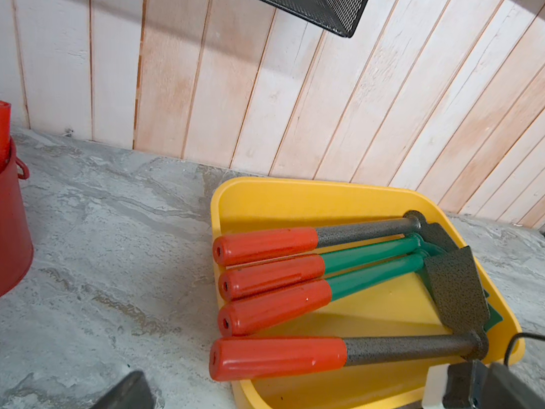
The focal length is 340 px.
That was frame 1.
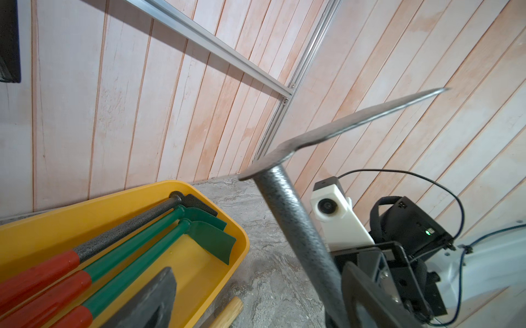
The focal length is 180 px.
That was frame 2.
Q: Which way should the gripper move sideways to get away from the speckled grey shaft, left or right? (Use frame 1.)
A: left
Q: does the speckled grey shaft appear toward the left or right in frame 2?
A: left
